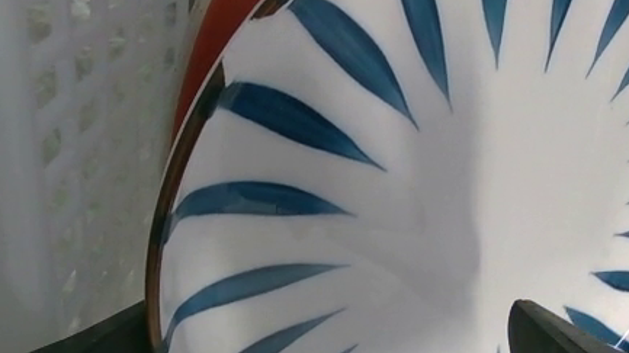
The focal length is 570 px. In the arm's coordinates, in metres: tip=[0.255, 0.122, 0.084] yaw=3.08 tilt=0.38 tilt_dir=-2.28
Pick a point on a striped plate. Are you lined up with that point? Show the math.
Striped plate: at (503, 98)
Where the gripper would land: (337, 284)
Offset right in the image ~ 0.047 m
Offset up in the image ~ 0.046 m
Image right, in the arm's axes = (cos(yaw), sin(yaw)) = (cos(3.08), sin(3.08)) = (-0.998, 0.062)
Image up, in the arm's axes = (-sin(yaw), cos(yaw)) = (-0.062, -0.998)
Move = offset right * image right + offset up * image up = 0.047 * (-0.998, 0.062) + 0.046 * (-0.062, -0.998) = (-0.050, -0.043) m
Goal = tip + move = (0.255, 0.122) + (-0.050, -0.043) = (0.205, 0.079) m
Length of the move = sqrt((-0.050)**2 + (-0.043)**2) = 0.066 m
Lined up (within 0.02 m)? 0.066 >= 0.02, so no
